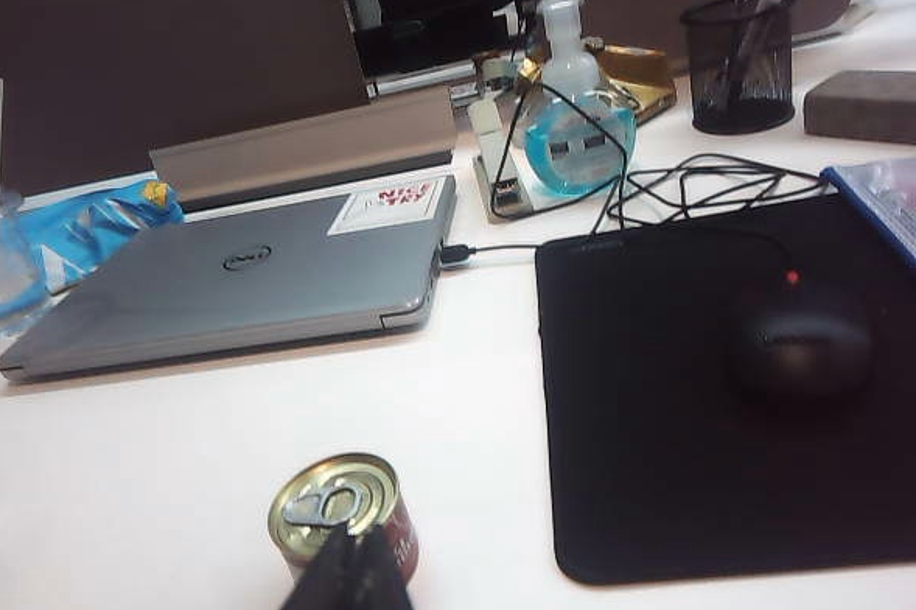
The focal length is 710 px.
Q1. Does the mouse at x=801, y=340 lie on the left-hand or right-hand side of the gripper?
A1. right

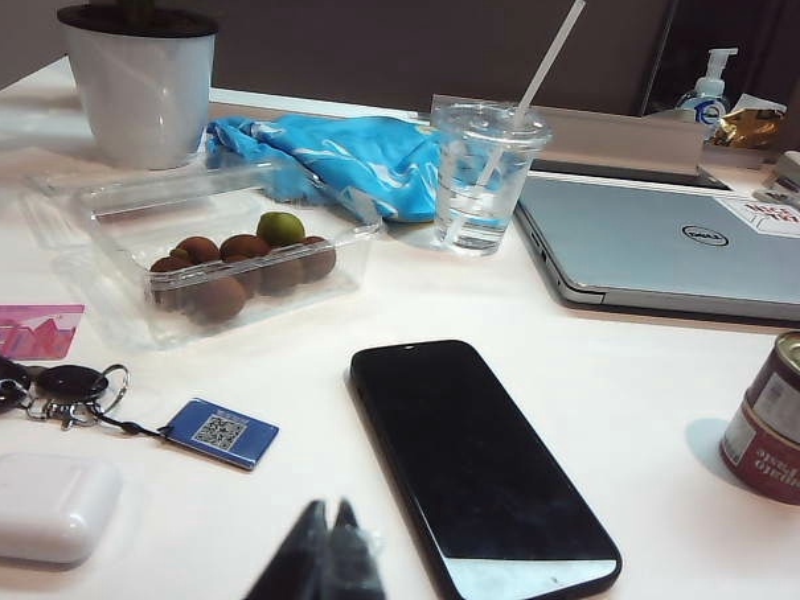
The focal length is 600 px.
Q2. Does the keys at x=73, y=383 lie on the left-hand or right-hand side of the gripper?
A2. left

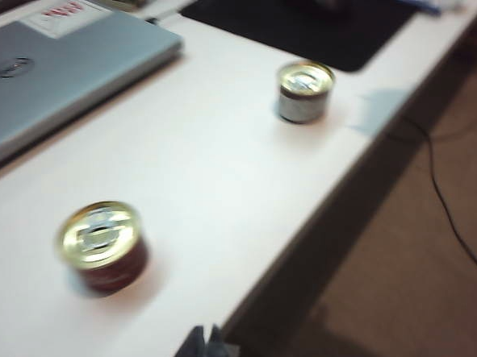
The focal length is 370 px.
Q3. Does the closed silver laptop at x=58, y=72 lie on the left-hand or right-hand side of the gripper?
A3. left

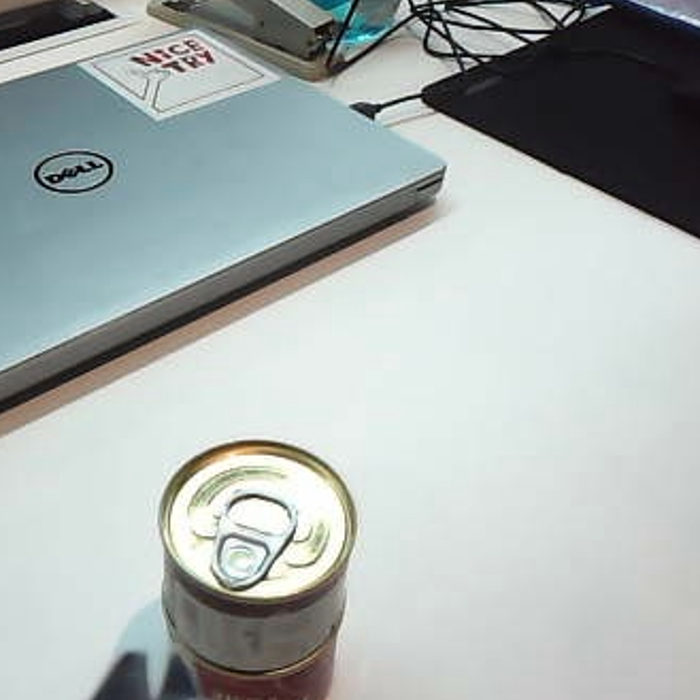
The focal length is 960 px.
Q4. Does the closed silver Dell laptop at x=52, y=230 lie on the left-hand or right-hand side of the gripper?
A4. left

